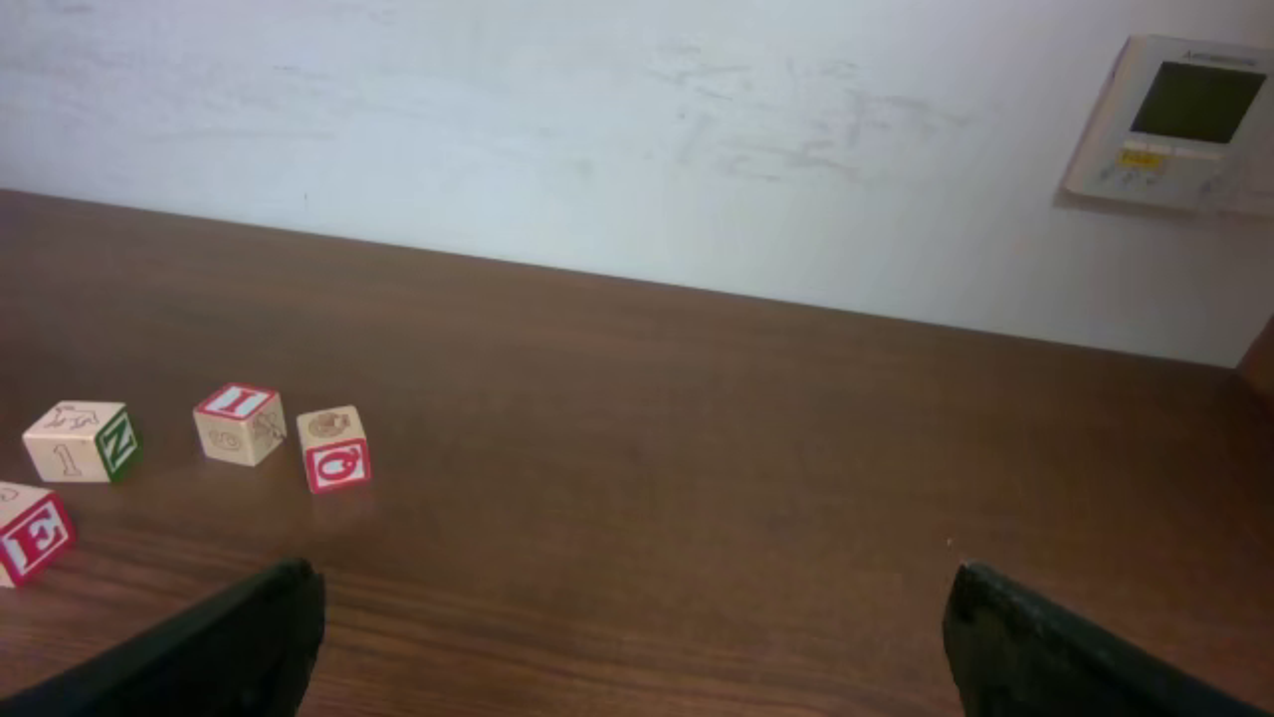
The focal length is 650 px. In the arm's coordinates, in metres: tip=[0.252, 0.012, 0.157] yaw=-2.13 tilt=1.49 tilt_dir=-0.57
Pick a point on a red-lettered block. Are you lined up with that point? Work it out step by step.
Red-lettered block: pixel (36, 534)
Spot straight below the gripper: below the image
Offset right in the image ≈ -0.238 m
Offset up in the image ≈ 0.133 m
Image right, in the arm's axes = (cos(yaw), sin(yaw)) = (cos(-2.13), sin(-2.13)) = (-0.531, -0.848)
Image up, in the arm's axes = (-sin(yaw), cos(yaw)) = (0.848, -0.531)
Move = offset right · image right + offset up · image up = -0.238 · (-0.531, -0.848) + 0.133 · (0.848, -0.531) = (0.239, 0.131) m
Goal = tip + move = (0.252, 0.012) + (0.239, 0.131) = (0.491, 0.143) m
Distance to move = √(0.239² + 0.131²) = 0.273 m
Lined up (within 0.02 m)? 0.273 ≥ 0.02, so no
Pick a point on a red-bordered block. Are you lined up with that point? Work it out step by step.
Red-bordered block: pixel (339, 461)
Spot straight below the gripper: below the image
Offset right in the image ≈ -0.136 m
Offset up in the image ≈ 0.197 m
Image right, in the arm's axes = (cos(yaw), sin(yaw)) = (cos(-2.13), sin(-2.13)) = (-0.531, -0.848)
Image up, in the arm's axes = (-sin(yaw), cos(yaw)) = (0.848, -0.531)
Move = offset right · image right + offset up · image up = -0.136 · (-0.531, -0.848) + 0.197 · (0.848, -0.531) = (0.239, 0.011) m
Goal = tip + move = (0.252, 0.012) + (0.239, 0.011) = (0.491, 0.023) m
Distance to move = √(0.239² + 0.011²) = 0.239 m
Lined up (within 0.02 m)? 0.239 ≥ 0.02, so no
